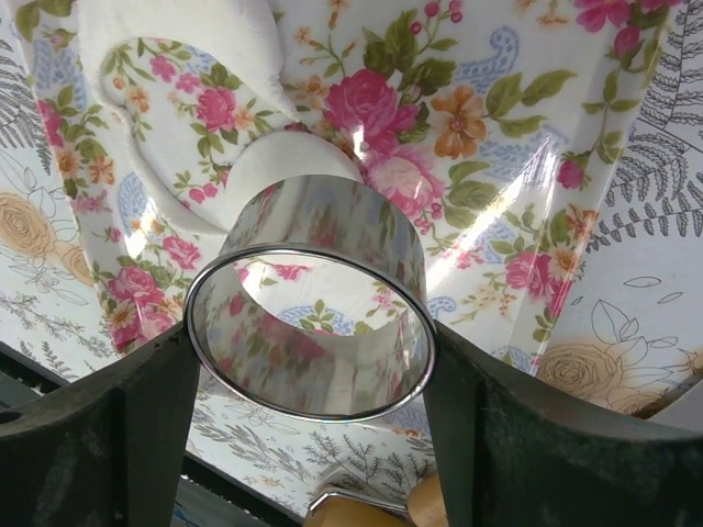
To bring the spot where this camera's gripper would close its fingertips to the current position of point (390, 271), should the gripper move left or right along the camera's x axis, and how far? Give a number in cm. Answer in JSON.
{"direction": "right", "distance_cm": 2.2}

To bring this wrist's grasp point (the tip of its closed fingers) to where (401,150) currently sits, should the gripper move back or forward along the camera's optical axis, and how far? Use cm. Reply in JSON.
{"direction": "forward", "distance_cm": 3.1}

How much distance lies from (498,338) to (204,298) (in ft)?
0.480

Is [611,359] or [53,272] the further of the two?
[53,272]

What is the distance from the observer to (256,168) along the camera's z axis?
0.620 feet

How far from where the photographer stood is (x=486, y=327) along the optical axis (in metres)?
0.222

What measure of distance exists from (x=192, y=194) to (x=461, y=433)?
0.499ft

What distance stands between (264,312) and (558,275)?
4.40 inches

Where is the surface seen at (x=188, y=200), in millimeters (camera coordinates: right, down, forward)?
(-73, -28, 208)

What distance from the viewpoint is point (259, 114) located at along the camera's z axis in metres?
0.180

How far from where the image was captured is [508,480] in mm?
84

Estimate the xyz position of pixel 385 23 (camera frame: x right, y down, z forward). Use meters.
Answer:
(0.011, -0.078, 0.157)

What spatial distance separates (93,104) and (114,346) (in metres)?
0.139

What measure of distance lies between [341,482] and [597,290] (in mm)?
209

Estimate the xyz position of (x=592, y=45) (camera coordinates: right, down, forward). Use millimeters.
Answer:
(74, -67, 153)

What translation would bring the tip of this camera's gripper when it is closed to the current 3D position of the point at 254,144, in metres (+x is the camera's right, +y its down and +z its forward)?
(-0.025, -0.067, 0.037)

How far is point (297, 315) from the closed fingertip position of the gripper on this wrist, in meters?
0.088

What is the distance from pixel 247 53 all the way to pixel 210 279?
0.285ft

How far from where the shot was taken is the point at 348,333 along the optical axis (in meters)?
0.236

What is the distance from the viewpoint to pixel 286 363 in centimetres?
15.8

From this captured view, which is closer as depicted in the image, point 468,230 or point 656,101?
point 656,101

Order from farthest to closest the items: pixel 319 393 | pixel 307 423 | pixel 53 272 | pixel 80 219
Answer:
pixel 307 423 → pixel 53 272 → pixel 80 219 → pixel 319 393

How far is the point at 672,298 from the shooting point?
200 millimetres

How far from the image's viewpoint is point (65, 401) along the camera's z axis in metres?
0.080

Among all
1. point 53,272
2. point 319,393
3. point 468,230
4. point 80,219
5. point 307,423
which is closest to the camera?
point 319,393

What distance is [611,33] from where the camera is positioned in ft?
0.491
